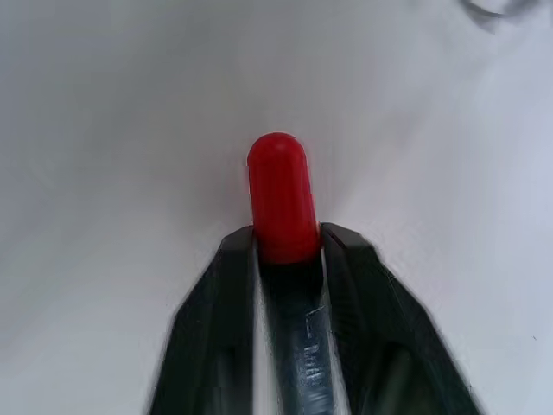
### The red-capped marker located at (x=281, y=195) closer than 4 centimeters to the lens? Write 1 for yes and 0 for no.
0

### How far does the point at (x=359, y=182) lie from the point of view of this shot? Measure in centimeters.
Its depth is about 12.2 centimeters.

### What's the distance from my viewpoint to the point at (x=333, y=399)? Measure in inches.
Its depth is about 3.8 inches.

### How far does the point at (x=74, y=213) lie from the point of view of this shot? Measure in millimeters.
Depth: 97 millimeters.

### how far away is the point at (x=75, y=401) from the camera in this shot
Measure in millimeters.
I'd say 91 millimeters.

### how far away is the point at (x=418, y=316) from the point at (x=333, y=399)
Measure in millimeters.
About 47 millimeters, straight-line.

